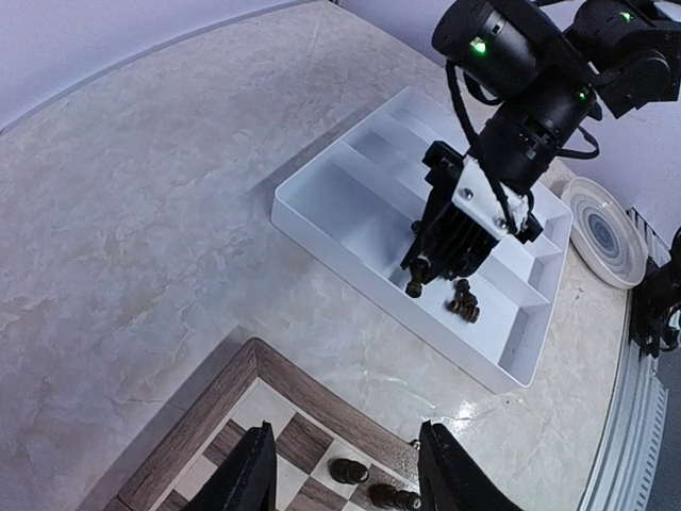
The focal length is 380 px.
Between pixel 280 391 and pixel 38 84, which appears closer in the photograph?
pixel 280 391

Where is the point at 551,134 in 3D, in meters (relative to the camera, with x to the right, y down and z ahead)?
(0.144, -0.083, 0.221)

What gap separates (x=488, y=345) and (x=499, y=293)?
6.1 cm

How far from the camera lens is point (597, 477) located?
0.280m

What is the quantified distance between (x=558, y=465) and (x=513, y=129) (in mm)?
304

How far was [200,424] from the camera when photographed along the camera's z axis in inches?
8.05

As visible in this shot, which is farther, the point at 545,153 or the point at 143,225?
the point at 143,225

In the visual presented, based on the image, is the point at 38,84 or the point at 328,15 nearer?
the point at 38,84

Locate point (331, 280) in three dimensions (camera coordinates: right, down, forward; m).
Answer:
(-0.008, 0.020, 0.310)

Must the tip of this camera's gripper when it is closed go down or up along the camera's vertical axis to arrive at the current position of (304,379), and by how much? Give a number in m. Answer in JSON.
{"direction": "down", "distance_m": 0.031}

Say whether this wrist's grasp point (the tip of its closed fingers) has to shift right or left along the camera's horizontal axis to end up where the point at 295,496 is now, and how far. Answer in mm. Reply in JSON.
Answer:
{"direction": "left", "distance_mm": 30}

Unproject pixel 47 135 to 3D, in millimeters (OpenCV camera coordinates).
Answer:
(-307, -125, 294)

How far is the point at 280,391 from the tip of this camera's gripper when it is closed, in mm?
147

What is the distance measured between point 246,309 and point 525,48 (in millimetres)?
266

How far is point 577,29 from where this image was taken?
0.193 m

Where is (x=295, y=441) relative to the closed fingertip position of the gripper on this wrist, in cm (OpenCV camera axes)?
(-3.1, 6.6, 12.3)

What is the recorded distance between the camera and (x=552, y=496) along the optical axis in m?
0.262

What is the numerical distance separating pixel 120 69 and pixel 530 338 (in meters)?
0.544

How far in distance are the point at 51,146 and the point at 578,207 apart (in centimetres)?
66.8

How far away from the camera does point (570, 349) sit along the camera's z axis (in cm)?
35.1

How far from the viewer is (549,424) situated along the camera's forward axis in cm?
30.0

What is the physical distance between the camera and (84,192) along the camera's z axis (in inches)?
11.03

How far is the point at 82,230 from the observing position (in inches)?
10.39

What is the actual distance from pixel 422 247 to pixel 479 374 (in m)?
0.118

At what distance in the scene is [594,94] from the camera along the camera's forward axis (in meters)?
0.209

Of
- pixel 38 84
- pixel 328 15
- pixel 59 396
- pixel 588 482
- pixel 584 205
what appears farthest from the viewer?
pixel 328 15

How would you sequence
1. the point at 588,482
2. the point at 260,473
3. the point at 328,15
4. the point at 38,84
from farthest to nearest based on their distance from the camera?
the point at 328,15
the point at 38,84
the point at 588,482
the point at 260,473
